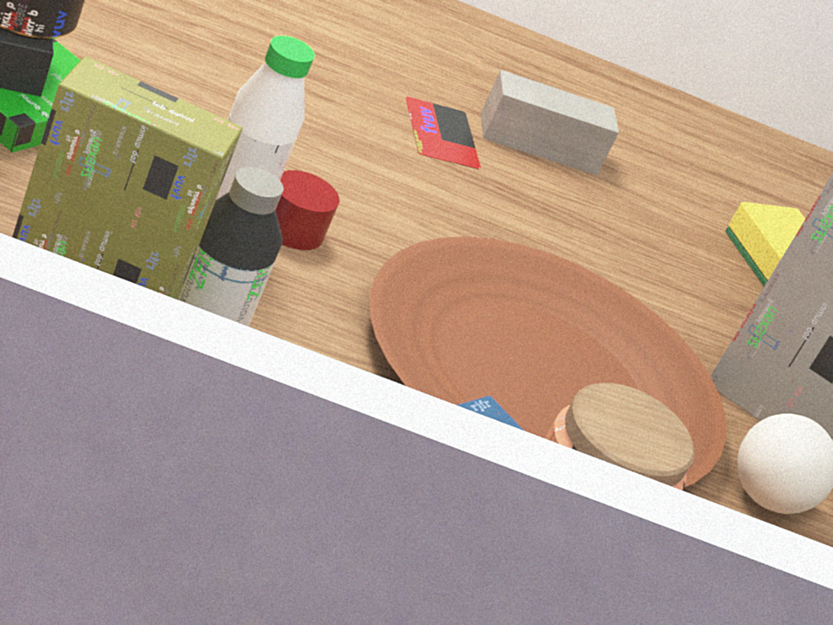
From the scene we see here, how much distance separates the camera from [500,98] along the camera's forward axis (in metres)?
1.498

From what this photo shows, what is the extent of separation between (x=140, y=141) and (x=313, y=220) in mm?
271

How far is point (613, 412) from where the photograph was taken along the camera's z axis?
1076 millimetres

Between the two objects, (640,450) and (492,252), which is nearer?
(640,450)

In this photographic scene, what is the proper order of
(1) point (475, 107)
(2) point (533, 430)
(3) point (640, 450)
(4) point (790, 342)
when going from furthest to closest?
(1) point (475, 107), (4) point (790, 342), (2) point (533, 430), (3) point (640, 450)

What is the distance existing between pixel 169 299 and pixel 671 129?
45.54 inches

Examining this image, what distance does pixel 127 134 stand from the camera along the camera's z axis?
40.08 inches

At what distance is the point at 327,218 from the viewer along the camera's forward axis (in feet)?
4.209

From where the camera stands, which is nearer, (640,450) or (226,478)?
(226,478)

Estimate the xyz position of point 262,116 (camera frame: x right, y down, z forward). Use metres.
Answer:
(-0.100, -0.127, 1.201)

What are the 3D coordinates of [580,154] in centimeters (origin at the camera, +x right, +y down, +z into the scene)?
(13.5, -13.0, 152.7)

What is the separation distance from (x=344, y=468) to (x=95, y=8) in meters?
0.962

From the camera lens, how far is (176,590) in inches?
23.37

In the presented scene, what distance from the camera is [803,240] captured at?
1.271 metres

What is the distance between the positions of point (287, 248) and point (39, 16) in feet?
0.753

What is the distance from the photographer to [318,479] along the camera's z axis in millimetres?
562

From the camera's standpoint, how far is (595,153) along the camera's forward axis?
1526mm
